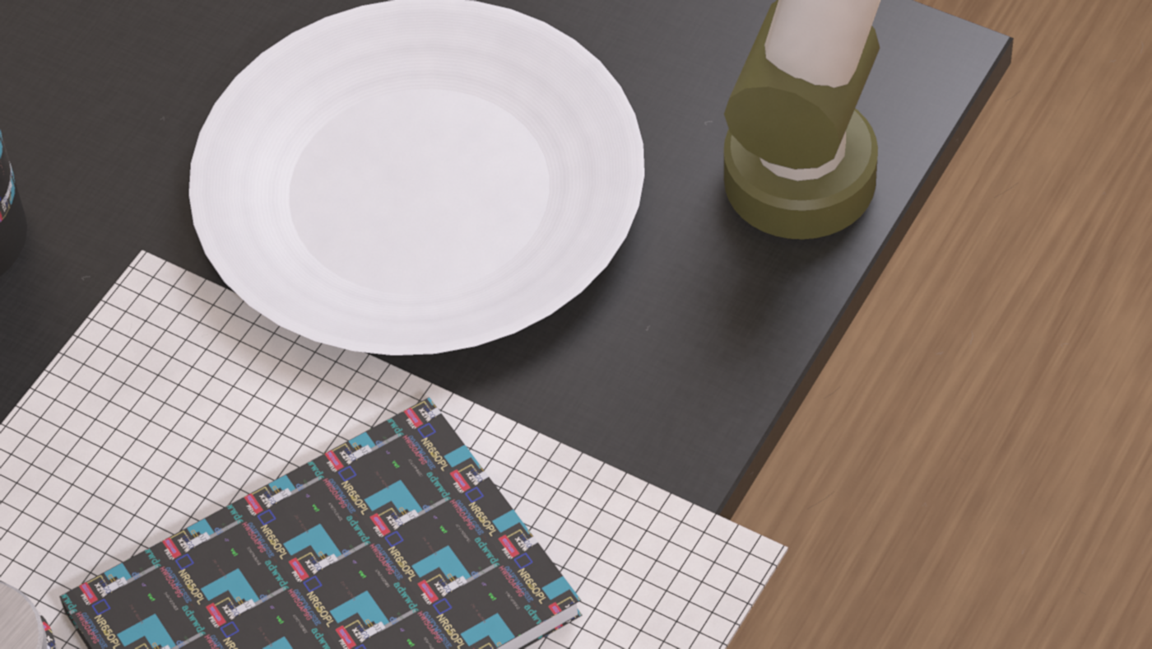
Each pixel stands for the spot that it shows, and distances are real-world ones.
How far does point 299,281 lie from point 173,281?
0.247ft

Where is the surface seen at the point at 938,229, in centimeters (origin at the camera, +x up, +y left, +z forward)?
(7.8, -29.8, 261.6)

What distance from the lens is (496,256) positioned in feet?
6.047

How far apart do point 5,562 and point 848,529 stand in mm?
884

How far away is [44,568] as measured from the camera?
5.685 ft

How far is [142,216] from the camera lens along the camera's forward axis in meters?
1.877

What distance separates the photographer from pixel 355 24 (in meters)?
1.931

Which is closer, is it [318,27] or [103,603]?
[103,603]

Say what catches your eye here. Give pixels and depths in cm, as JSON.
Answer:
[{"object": "plate", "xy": [416, 176], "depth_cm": 188.0}]

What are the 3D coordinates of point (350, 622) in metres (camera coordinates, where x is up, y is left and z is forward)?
(-0.158, 0.119, 1.686)

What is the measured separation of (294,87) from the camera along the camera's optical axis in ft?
6.276

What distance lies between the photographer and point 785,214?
1825 millimetres

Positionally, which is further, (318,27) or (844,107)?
(318,27)

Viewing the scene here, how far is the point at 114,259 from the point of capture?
73.19 inches

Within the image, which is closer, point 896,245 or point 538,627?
point 538,627

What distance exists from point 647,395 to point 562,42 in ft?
0.820

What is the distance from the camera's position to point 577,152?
187.9 cm

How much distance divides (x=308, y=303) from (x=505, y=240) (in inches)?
4.81
